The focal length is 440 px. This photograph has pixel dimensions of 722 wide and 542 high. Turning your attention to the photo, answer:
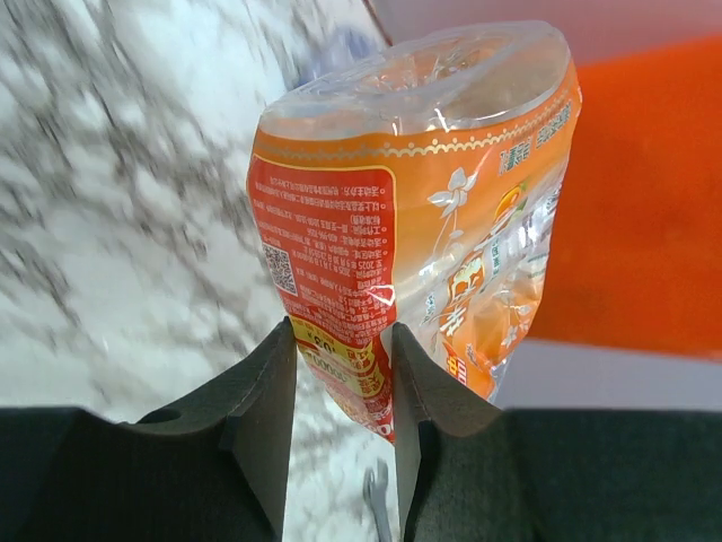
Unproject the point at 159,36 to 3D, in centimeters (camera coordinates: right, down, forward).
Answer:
(-12.3, -14.3, 26.1)

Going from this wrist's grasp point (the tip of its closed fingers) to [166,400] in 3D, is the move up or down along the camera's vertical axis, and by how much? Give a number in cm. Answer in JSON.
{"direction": "down", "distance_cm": 5.7}

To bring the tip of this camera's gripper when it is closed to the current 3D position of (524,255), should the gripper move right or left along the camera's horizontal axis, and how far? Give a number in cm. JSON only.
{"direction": "right", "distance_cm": 7.6}

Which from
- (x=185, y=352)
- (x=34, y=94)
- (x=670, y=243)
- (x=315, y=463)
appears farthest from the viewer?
(x=315, y=463)

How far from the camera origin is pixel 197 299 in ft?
0.949

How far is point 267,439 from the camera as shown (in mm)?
99

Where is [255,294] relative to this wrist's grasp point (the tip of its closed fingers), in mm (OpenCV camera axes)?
(-77, -5, 188)

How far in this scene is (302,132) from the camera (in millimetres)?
101

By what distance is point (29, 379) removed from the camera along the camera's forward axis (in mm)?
203

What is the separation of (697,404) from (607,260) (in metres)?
0.539

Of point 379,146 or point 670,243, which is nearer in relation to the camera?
point 379,146

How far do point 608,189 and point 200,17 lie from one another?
0.325m

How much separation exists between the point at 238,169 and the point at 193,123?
0.150 feet

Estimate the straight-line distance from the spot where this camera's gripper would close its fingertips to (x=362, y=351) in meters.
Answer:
0.023

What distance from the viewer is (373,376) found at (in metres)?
0.134

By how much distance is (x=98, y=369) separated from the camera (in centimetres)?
23.2

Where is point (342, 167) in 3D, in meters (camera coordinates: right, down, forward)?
(-0.005, -0.023, 0.096)

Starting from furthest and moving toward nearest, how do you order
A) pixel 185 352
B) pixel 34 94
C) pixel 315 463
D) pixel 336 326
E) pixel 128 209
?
pixel 315 463 > pixel 185 352 > pixel 128 209 > pixel 34 94 > pixel 336 326

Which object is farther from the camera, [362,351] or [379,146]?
[362,351]

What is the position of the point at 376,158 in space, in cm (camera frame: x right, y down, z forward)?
(0.2, -2.5, 9.4)

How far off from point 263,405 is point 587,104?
0.359 m

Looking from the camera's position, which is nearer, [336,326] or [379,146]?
[379,146]

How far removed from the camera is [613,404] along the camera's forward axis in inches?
30.11

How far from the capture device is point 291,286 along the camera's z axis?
5.06 inches

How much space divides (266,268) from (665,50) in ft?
1.108

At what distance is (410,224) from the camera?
110 millimetres

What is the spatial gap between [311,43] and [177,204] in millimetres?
219
